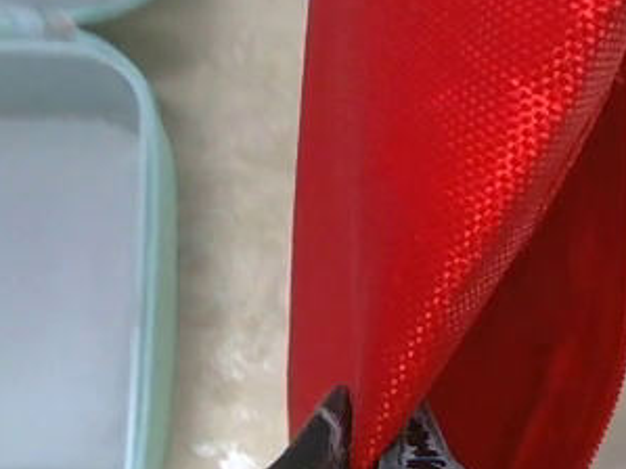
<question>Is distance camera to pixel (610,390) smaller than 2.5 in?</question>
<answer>no</answer>
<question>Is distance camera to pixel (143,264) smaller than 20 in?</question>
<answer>yes</answer>
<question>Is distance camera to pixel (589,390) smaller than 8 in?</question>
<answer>yes</answer>
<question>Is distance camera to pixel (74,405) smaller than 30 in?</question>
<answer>yes</answer>
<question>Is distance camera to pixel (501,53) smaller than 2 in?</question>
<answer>no</answer>
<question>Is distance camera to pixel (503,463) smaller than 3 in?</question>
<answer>no</answer>
